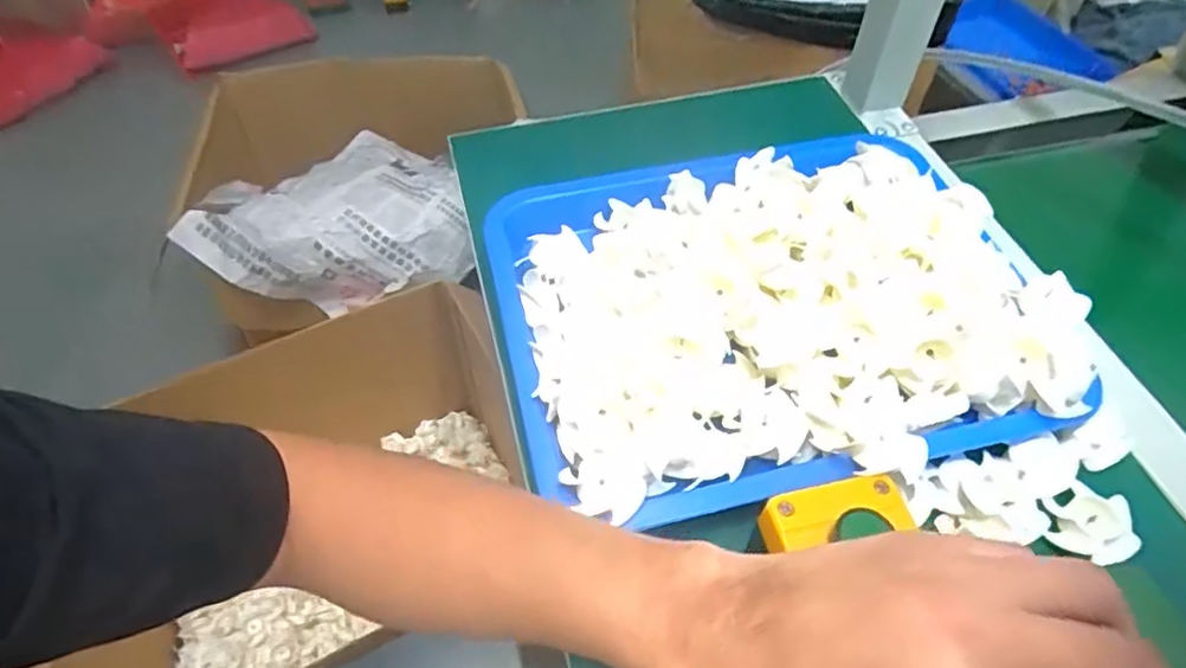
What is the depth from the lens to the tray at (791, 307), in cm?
43.6
